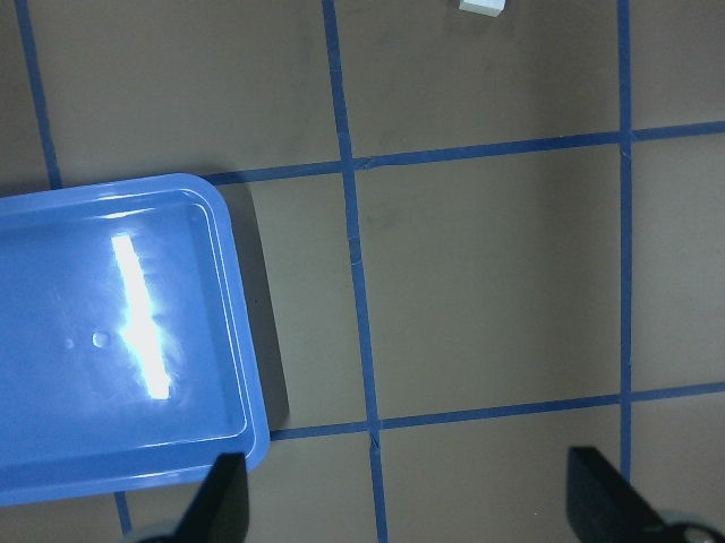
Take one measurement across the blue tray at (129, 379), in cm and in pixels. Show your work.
Physical size: about 26.4 cm
Edge pixels: (97, 185), (137, 488)
Size in the image = sqrt((137 - 97)^2 + (488 - 185)^2) = 306 px
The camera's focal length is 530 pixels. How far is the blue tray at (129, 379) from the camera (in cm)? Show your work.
Distance = focal length * physical size / size in the image = 530 * 26.4 / 306 = 45.7 cm
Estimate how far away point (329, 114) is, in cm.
43.6
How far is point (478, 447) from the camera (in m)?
0.499
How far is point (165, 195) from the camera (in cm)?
42.5
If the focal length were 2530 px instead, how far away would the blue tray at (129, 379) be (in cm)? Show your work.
Distance = focal length * physical size / size in the image = 2530 * 26.4 / 306 = 218.3 cm
